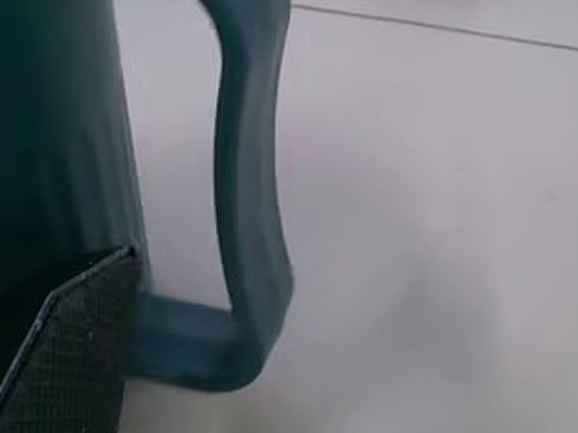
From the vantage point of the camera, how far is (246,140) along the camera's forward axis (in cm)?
10.0

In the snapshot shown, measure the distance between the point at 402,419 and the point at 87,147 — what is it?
7.5 centimetres

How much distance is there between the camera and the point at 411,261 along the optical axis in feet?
0.538

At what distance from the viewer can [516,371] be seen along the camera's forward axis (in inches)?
5.53

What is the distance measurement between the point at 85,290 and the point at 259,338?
1.85 inches

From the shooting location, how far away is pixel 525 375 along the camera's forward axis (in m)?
0.139

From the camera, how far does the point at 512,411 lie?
0.133 m

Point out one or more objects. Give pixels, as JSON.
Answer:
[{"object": "handle", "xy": [244, 68]}]

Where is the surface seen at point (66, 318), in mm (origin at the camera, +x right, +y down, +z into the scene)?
(-23, 10, 74)

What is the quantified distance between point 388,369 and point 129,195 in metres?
0.061

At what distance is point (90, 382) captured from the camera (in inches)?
3.08

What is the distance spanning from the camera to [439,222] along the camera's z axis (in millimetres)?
174

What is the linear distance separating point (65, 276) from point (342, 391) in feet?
0.236

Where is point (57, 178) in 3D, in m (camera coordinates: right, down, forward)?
(-0.031, -0.005, 0.099)

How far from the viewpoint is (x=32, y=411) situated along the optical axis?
6.6 centimetres
